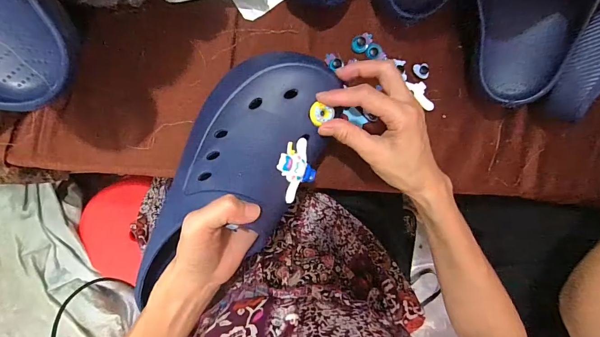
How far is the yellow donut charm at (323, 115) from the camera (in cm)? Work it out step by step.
Edge pixels: (308, 114), (335, 114)
Actual size ≈ 2.4 cm
Apparent size = 335 − 308 = 27 px
Focal length ≈ 330 px
Distance = focal length × actual size ÷ apparent size = 330 × 2.4 ÷ 27 = 29.3 cm
